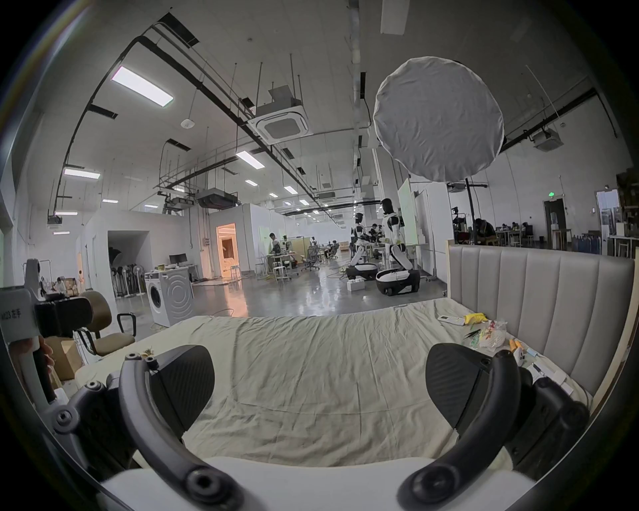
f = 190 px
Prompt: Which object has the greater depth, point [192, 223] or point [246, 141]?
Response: point [192, 223]

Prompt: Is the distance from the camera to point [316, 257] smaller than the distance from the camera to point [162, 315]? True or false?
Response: false

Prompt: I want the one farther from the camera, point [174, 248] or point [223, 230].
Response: point [223, 230]

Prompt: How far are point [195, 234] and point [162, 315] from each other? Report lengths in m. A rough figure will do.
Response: 5.8

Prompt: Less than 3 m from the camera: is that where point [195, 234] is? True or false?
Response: false

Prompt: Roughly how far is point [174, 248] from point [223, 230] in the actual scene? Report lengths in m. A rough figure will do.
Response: 2.3

